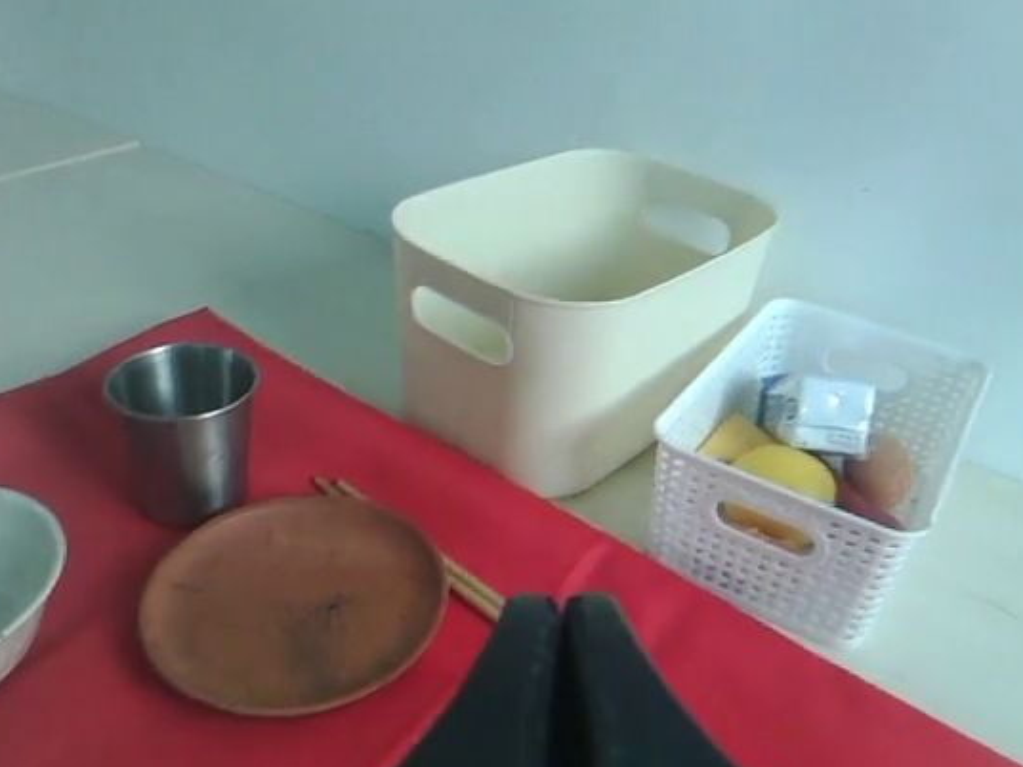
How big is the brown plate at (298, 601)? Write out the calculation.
Actual size: about 14.6 cm
Opposite edges: (142, 605), (443, 605)
Apparent size = 443 - 142 = 301 px
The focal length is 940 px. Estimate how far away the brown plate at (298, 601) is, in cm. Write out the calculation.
Distance = focal length * actual size / apparent size = 940 * 14.6 / 301 = 45.6 cm
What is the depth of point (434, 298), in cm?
57.3
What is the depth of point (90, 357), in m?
0.681
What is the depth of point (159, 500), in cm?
52.6
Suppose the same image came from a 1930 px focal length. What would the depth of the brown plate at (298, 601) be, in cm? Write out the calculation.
Distance = focal length * actual size / apparent size = 1930 * 14.6 / 301 = 93.6 cm
